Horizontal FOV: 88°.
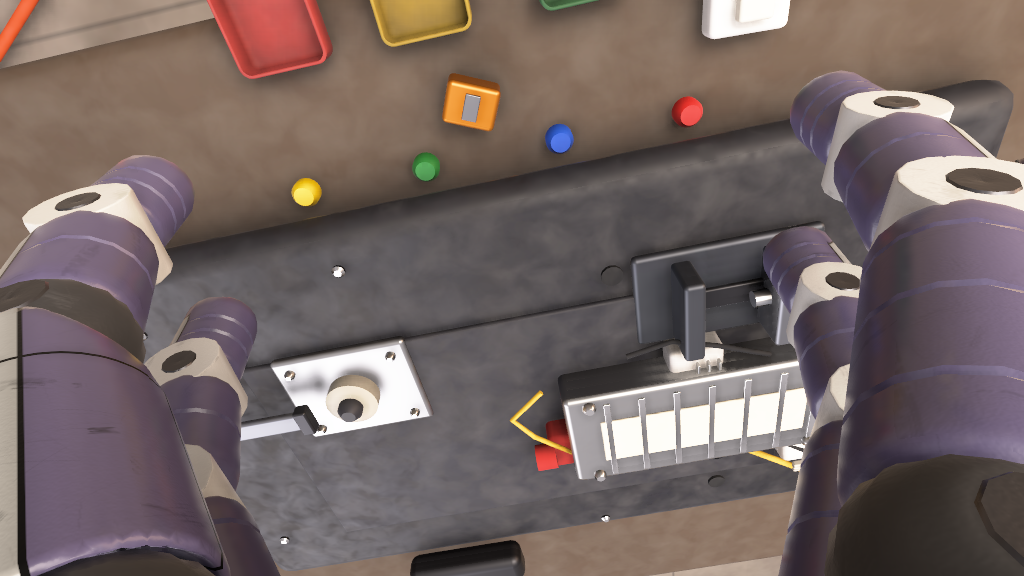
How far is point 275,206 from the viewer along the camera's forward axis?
57.1cm

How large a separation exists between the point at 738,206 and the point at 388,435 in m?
0.498

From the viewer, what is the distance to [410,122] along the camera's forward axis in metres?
0.528

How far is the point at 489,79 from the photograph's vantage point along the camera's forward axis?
509mm

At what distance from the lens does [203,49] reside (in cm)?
48.3

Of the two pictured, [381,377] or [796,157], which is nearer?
[796,157]

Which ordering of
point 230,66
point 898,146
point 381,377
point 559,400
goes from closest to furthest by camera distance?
point 898,146, point 230,66, point 381,377, point 559,400

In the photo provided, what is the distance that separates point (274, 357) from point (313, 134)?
0.260m

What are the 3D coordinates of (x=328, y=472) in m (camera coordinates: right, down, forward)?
(-0.249, 0.251, 0.720)

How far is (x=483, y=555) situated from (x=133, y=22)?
1302mm

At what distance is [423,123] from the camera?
529 millimetres

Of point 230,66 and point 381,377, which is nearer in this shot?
point 230,66

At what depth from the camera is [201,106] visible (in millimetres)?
510

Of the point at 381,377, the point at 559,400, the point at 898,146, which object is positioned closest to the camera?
the point at 898,146

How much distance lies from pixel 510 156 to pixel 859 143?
0.438m

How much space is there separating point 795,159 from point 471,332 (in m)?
0.373

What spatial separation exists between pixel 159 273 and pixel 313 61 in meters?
0.373

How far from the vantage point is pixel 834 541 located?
63 mm

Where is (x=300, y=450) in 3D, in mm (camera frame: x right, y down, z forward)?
(-276, 212, 692)

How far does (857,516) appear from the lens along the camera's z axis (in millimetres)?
59

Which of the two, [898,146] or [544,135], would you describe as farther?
[544,135]

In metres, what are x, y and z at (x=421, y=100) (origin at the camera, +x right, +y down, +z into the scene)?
(-0.088, -0.183, 0.517)

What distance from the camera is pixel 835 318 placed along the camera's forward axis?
163 mm
